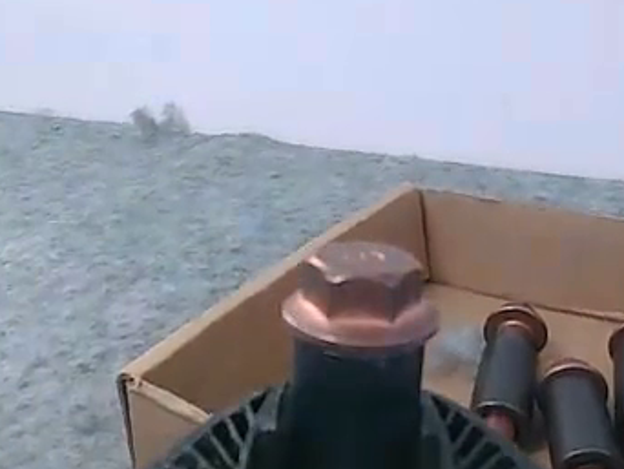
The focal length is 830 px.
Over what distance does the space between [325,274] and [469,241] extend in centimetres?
20.8

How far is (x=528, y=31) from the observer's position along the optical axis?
417 millimetres

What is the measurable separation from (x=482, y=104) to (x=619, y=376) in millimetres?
235

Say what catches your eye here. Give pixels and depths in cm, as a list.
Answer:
- box (621, 267): 27.7 cm

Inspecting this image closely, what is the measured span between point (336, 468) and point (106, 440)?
16.8cm

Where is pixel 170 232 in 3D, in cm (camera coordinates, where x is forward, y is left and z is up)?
(40.7, 6.8, 0.1)

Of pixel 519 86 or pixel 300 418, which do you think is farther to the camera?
pixel 519 86

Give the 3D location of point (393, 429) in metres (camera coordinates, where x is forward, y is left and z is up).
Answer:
(0.112, -0.011, -0.027)

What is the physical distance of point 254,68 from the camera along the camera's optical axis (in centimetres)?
50.5

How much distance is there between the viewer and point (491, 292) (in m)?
0.308

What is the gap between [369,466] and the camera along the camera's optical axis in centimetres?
11.4

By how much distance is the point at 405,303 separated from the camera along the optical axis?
0.108m

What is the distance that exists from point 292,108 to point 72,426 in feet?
0.907

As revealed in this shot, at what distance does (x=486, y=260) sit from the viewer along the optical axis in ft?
1.003

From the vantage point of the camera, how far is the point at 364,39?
18.22 inches

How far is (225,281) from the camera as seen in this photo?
0.352 meters

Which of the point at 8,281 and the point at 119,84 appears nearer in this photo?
the point at 8,281
